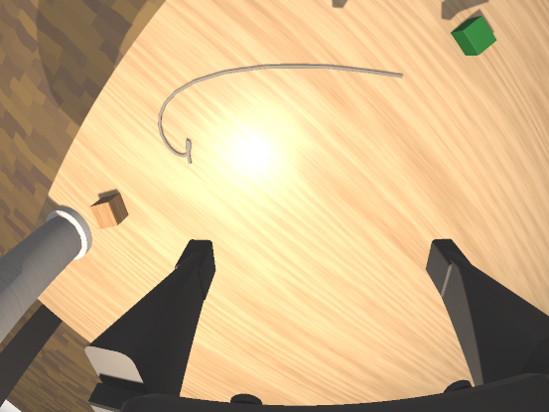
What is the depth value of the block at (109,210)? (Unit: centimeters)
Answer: 40.8
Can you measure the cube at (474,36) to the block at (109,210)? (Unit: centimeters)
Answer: 51.3
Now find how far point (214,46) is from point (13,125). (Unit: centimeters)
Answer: 144.7
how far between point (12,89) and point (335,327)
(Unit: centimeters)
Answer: 162.5
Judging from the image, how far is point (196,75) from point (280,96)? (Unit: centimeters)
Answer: 10.7
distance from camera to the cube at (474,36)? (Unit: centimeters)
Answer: 29.1
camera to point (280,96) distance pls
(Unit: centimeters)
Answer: 37.2
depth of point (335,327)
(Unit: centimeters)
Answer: 50.9
